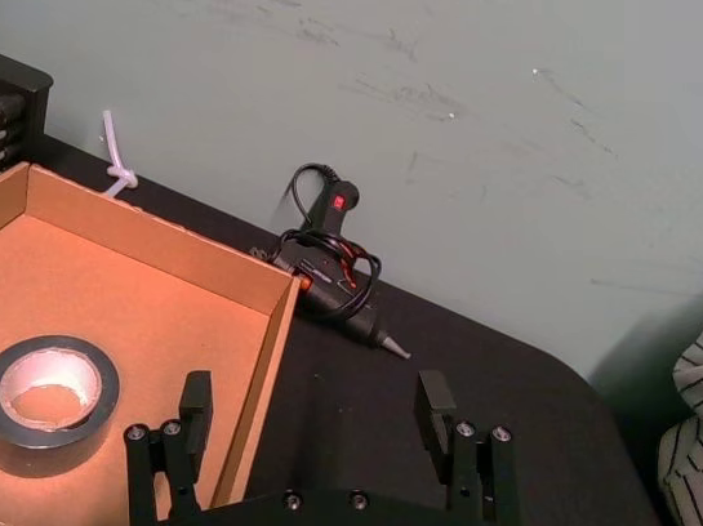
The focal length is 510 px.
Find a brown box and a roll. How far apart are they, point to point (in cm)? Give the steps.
Brown box: pixel (34, 255), depth ≈ 32.4 cm
Roll: pixel (34, 438), depth ≈ 20.8 cm
Difference in the image plane ≈ 9.3 cm
Depth difference = 32.4 − 20.8 = 11.6 cm
Total distance = √(difference in the image plane² + depth difference²) = √(9.3² + 11.6²) = 14.9 cm
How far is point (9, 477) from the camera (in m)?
0.22
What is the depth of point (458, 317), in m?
0.44
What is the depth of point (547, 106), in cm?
36.4
